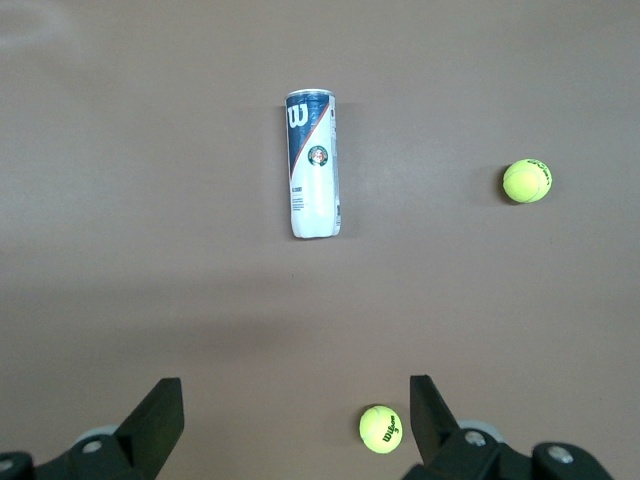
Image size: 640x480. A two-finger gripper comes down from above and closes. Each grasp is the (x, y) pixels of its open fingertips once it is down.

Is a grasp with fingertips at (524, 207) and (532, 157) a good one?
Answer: Yes

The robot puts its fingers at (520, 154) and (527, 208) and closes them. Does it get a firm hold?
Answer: Yes

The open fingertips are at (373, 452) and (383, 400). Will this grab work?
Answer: Yes

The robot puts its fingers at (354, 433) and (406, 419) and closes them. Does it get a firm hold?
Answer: Yes

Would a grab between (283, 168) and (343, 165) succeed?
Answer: Yes

